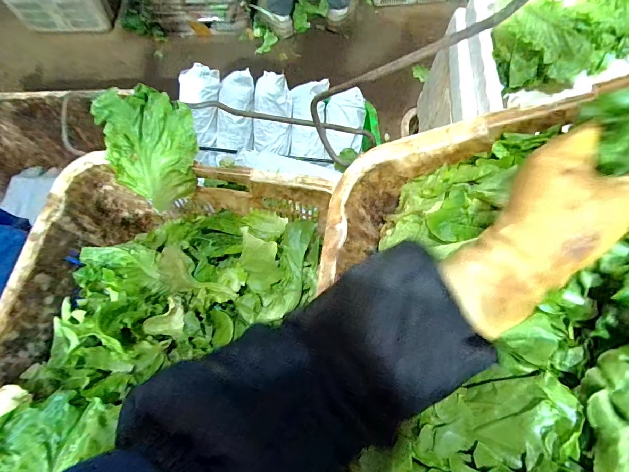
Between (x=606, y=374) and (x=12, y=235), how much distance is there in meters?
0.722

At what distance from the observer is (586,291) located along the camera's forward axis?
0.785ft

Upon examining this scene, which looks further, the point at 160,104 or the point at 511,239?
the point at 160,104

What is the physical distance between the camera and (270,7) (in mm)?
1601

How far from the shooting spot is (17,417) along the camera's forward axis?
0.458m

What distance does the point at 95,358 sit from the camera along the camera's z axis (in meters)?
0.566

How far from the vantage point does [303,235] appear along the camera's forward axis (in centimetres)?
59.3

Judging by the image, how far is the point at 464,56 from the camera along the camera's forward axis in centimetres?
73.0

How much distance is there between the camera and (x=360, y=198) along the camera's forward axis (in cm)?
44.2

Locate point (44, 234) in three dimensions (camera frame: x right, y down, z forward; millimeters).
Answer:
(-392, -3, 507)

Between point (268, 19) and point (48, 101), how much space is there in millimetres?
1037

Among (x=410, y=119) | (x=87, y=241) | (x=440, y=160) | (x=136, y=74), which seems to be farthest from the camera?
(x=136, y=74)

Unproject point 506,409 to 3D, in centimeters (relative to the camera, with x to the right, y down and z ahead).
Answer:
(13.4, 12.1, 24.4)

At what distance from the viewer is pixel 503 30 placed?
2.210 feet

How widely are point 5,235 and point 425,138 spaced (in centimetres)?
61.0

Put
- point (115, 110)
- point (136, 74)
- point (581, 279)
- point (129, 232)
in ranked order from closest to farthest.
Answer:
point (581, 279) < point (115, 110) < point (129, 232) < point (136, 74)

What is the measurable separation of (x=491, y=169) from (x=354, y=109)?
29.15 inches

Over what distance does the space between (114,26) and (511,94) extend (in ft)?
5.935

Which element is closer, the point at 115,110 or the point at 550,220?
the point at 550,220

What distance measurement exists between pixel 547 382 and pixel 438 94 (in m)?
0.807

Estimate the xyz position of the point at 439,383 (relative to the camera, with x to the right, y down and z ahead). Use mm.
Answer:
(76, 89, 212)

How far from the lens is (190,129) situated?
548 mm

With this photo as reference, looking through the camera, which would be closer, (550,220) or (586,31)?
(550,220)
